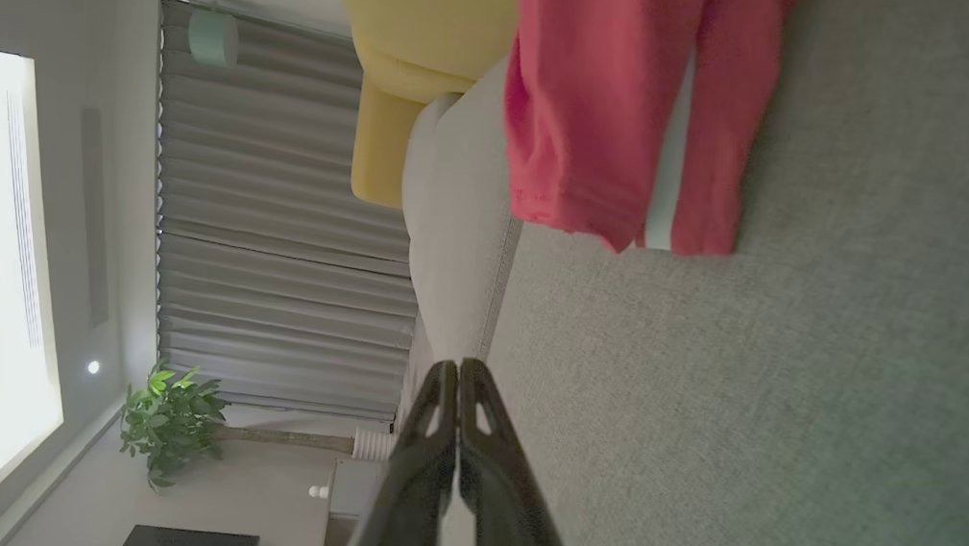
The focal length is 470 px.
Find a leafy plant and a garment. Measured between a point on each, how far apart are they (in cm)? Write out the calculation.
Leafy plant: at (173, 410), depth ≈ 307.8 cm
Garment: at (651, 16), depth ≈ 13.7 cm
Offset across the image ≈ 198.3 cm
Depth offset = 307.8 − 13.7 = 294.1 cm
Distance = √(offset across the image² + depth offset²) = √(198.3² + 294.1²) = 354.7 cm
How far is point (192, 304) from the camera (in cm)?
363.4
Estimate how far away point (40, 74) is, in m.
2.374
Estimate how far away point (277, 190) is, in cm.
337.2
